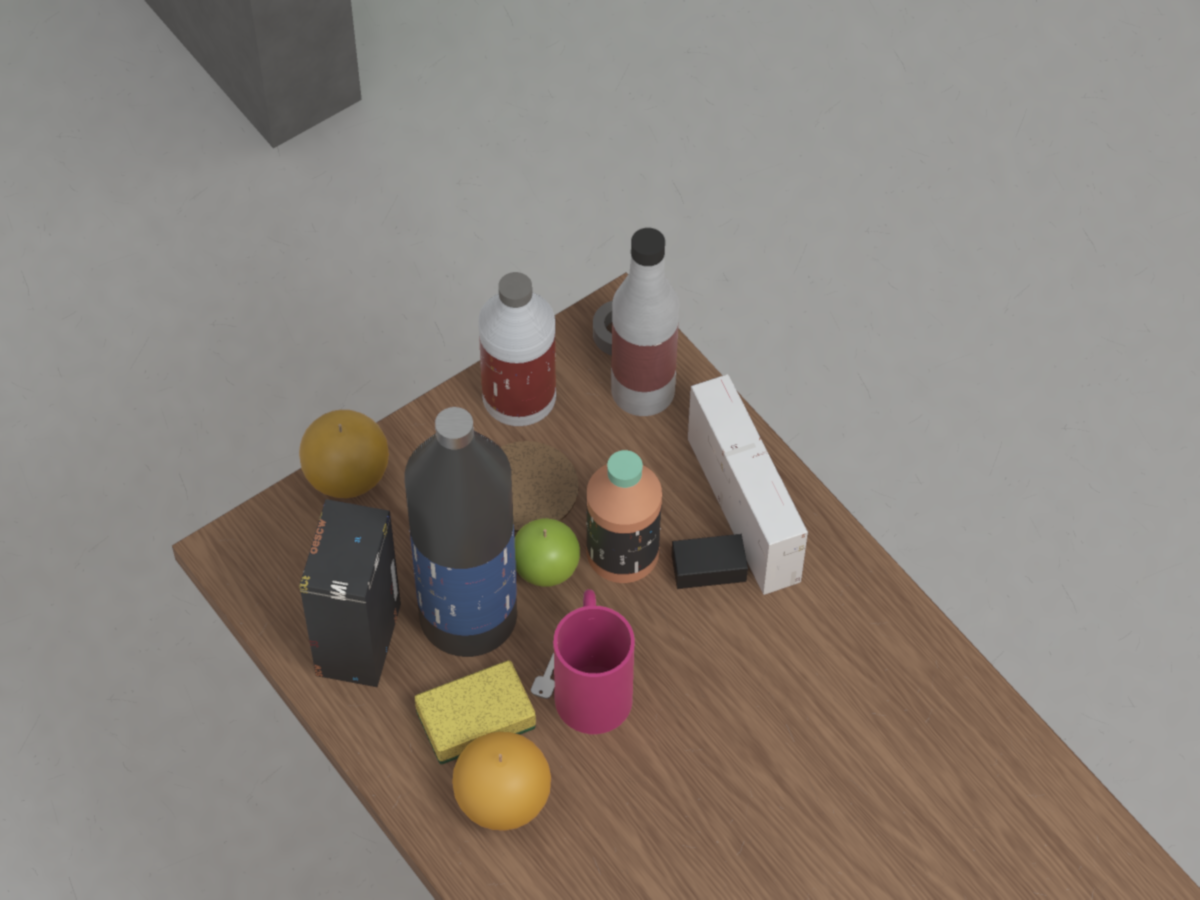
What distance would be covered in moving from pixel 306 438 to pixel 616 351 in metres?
0.292

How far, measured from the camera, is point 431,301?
3.503 meters

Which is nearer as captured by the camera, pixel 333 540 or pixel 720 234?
pixel 333 540

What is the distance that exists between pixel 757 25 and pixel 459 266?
591 mm

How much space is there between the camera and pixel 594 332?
99.43 inches

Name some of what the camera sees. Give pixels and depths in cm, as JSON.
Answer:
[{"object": "bottle", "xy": [462, 537], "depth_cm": 218.0}, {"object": "box", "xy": [351, 592], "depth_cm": 220.2}]

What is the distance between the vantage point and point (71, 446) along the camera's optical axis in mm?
3378

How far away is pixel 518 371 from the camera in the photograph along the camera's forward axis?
240.9cm

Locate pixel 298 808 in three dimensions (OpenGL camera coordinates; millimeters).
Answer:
(-352, -419, -3109)

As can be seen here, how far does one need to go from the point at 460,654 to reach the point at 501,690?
6.7cm

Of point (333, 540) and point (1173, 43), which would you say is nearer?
point (333, 540)

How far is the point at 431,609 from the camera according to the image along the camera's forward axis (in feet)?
7.553

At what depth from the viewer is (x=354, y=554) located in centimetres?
222.1

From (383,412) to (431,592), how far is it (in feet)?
3.787

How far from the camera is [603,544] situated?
2.348 metres

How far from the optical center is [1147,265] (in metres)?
3.542

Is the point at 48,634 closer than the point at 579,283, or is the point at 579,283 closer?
the point at 48,634

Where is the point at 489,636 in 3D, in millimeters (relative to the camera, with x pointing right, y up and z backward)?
(-97, -163, -2332)
